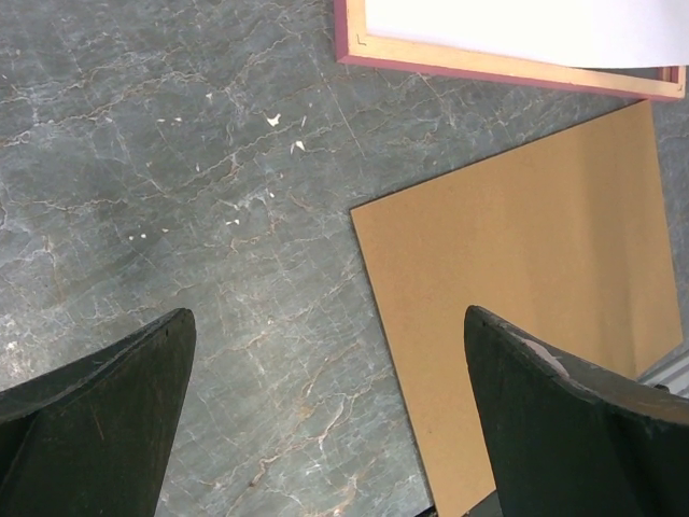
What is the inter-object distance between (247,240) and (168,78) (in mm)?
115

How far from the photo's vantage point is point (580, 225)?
48.8cm

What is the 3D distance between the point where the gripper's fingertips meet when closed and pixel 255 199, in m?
0.192

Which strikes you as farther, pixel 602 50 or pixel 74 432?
pixel 602 50

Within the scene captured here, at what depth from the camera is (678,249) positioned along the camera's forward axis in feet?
1.908

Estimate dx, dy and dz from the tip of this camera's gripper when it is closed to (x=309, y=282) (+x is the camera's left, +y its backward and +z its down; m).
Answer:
(0.021, -0.197, -0.001)

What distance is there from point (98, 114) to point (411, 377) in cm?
30.1

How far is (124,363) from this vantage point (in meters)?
0.097

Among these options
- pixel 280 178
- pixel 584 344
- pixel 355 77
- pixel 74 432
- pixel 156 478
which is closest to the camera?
pixel 74 432

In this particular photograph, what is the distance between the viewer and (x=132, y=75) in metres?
0.280

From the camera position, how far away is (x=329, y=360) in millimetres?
359

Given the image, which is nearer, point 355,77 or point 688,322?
point 355,77

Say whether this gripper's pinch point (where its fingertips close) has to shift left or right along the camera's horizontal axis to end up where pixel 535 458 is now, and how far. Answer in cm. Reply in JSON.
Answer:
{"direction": "right", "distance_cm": 4.5}

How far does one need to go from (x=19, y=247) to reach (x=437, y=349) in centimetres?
31.5

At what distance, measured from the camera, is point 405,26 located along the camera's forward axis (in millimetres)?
363

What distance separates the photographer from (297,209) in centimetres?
33.8

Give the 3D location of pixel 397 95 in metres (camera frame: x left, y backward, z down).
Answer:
(-0.042, -0.372, -0.130)

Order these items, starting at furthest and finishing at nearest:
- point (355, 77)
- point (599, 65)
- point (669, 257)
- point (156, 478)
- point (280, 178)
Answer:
point (669, 257) > point (599, 65) > point (355, 77) > point (280, 178) > point (156, 478)

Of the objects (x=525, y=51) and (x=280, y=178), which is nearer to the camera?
(x=280, y=178)

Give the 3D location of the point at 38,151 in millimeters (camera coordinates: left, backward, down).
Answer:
(175, -259, -61)

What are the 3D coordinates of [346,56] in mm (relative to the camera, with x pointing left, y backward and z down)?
(-1, -336, -146)

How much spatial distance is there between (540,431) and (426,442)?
1.111 ft

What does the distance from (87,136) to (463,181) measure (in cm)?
29.0

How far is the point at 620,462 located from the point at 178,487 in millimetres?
312

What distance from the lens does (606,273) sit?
0.514 meters

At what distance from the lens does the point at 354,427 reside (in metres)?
0.374

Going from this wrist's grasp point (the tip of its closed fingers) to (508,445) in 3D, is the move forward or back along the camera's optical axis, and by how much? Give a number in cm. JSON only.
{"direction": "back", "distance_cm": 3.7}
